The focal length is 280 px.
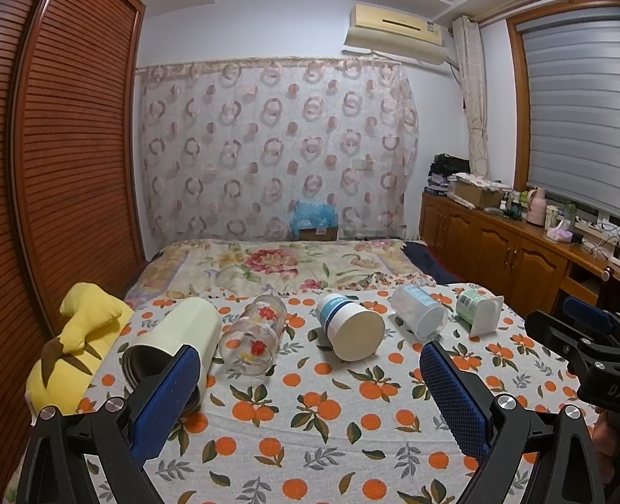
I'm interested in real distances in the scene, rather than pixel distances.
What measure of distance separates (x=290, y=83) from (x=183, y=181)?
1.153 m

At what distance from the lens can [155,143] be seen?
1.860 m

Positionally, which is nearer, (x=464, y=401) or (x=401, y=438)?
(x=464, y=401)

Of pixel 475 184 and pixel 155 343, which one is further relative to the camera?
pixel 475 184

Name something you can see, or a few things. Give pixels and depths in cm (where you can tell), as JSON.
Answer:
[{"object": "clear plastic cup", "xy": [418, 312]}, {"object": "flowered glass", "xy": [254, 333]}, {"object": "yellow plush toy", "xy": [84, 322], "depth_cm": 42.1}, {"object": "cream tumbler", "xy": [173, 343]}, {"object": "orange-print cloth", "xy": [312, 433], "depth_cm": 22.3}, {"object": "small green-labelled cup", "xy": [477, 310], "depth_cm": 35.0}]

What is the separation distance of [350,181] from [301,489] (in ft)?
7.211

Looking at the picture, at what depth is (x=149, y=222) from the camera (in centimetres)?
206.6

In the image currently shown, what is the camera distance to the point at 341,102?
196.9 cm

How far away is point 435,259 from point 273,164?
1404 mm

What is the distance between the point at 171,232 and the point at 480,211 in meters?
2.377

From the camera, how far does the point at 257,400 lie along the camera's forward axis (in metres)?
0.262

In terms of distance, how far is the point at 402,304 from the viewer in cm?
38.3

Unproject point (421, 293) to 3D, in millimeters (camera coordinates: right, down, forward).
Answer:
(164, 59, 376)

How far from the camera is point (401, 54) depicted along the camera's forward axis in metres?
1.820

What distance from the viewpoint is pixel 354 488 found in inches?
6.49

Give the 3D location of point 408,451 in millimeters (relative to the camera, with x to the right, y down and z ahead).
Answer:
(93, 186, 195)

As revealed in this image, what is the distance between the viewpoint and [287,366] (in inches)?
12.42

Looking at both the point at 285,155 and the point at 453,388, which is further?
the point at 285,155
